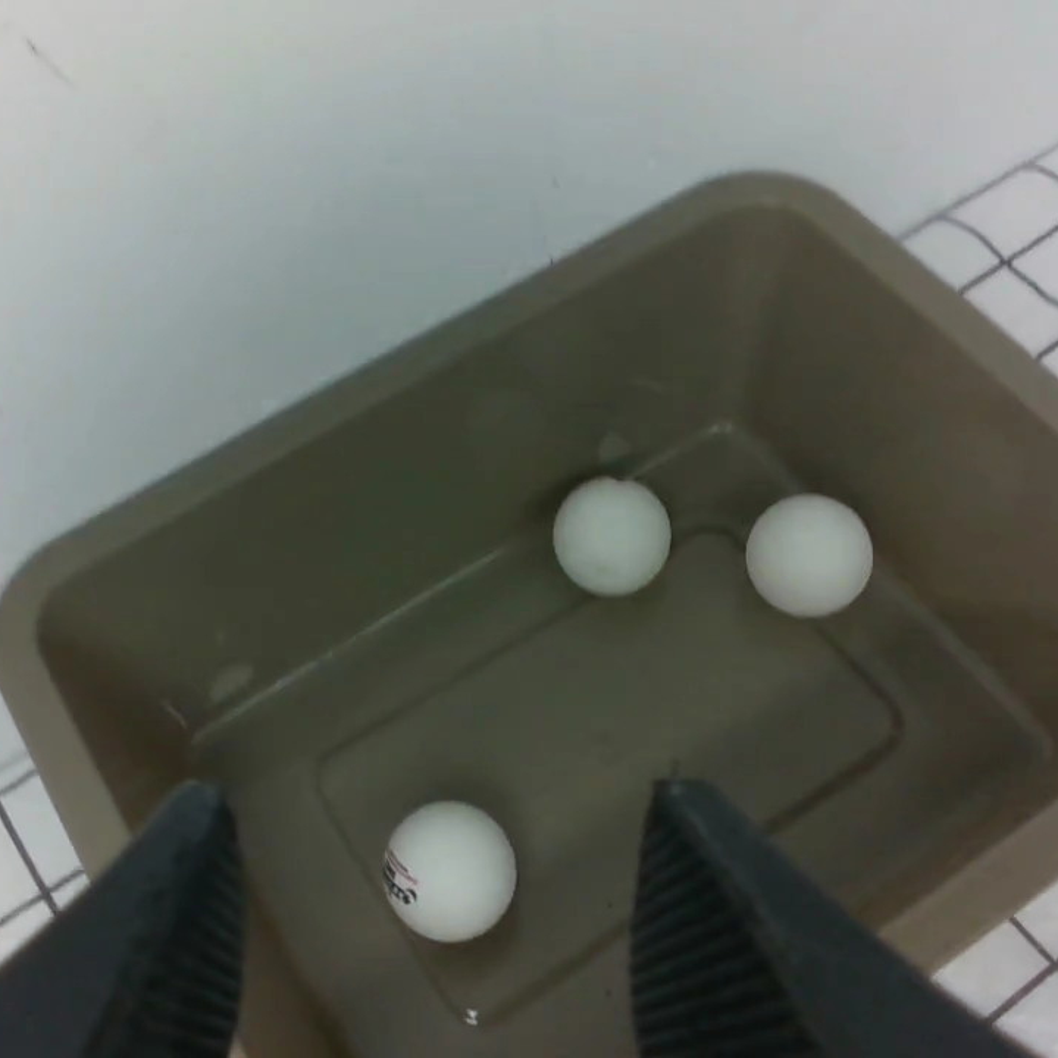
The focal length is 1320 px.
To fit around the ball @ (451, 854), the fingers should spread 38 mm.
The camera sees the ball @ (451, 854) at a depth of 382 mm.
